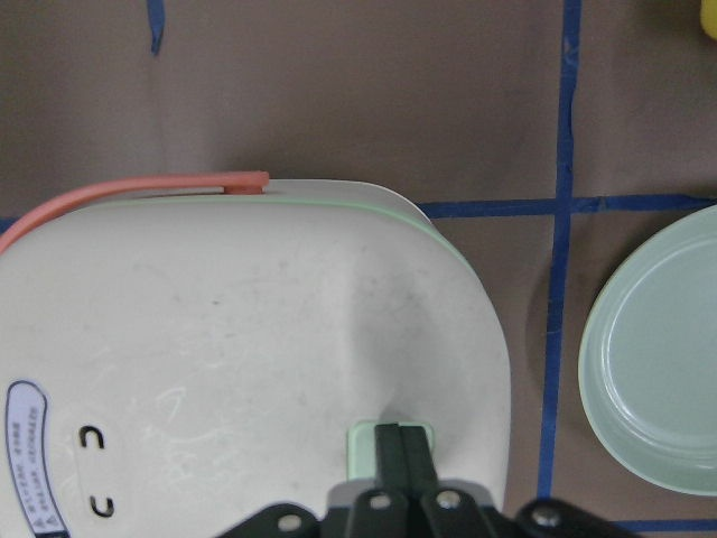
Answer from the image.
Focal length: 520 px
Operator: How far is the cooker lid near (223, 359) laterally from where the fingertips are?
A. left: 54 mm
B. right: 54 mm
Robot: A
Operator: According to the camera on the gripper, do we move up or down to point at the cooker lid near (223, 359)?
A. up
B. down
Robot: A
